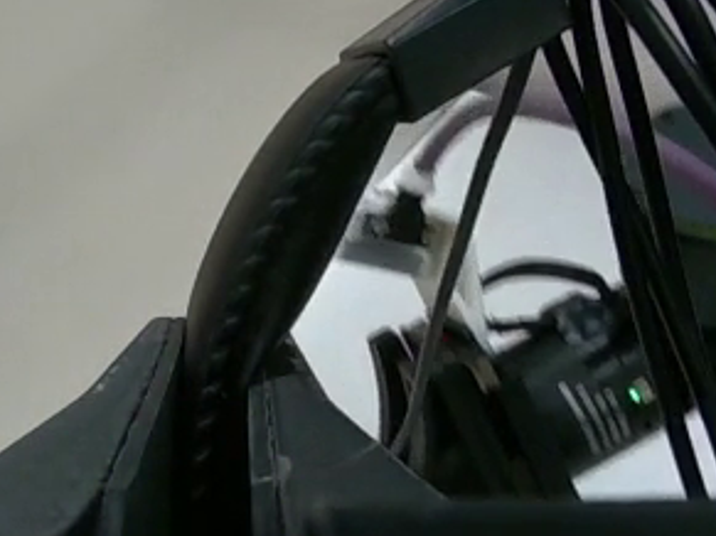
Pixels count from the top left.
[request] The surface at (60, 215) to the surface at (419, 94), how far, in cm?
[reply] About 61.9 centimeters, straight-line.
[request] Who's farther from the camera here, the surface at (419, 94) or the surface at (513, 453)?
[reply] The more distant is the surface at (513, 453).
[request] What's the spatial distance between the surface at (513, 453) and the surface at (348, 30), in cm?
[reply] Somewhere around 58.6 centimeters.
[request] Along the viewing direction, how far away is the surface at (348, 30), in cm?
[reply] It's 86.1 centimeters away.
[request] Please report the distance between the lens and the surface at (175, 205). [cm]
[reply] The depth is 77.8 centimeters.
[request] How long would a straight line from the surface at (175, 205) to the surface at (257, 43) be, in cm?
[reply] 14.9 centimeters or so.
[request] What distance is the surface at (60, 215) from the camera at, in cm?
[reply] About 69.3 centimeters.
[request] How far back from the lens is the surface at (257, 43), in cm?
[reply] Roughly 78.0 centimeters.
